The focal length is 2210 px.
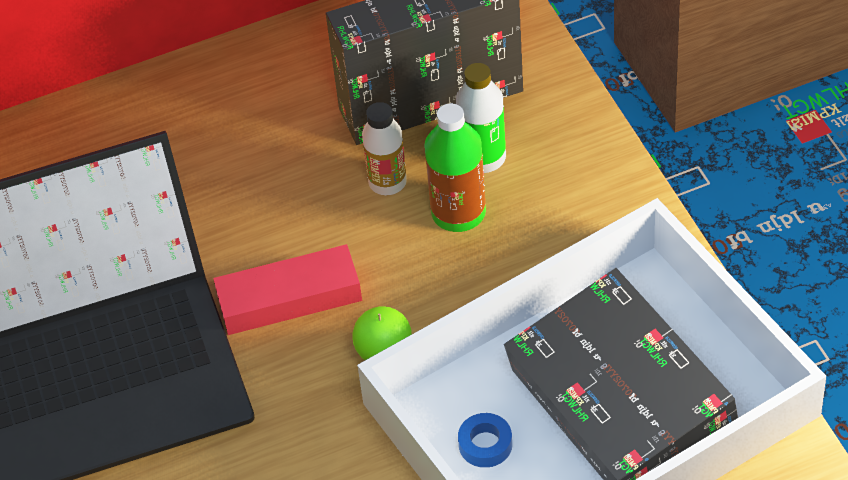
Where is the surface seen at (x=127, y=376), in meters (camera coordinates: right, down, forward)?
(-0.332, 0.153, 2.476)

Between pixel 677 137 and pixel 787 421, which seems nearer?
pixel 787 421

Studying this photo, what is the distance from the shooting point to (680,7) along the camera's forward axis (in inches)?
139.13

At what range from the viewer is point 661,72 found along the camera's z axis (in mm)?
3727

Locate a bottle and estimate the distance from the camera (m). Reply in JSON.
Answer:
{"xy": [484, 113], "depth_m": 2.562}

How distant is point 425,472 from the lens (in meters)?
2.352

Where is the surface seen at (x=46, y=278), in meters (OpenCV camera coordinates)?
(-0.427, 0.044, 2.499)

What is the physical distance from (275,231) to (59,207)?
275 millimetres

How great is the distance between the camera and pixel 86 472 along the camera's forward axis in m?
2.405

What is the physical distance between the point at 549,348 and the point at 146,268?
18.93 inches

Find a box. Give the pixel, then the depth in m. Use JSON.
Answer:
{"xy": [419, 54], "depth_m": 2.602}

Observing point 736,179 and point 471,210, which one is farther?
point 736,179

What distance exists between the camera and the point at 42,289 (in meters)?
2.505

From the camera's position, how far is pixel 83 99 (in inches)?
108.63

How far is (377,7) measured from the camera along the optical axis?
8.486ft

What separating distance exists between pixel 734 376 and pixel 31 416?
0.778 m

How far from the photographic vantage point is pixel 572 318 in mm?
2411

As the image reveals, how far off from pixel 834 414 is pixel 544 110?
95.4 centimetres

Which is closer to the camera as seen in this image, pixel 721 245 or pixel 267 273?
pixel 267 273
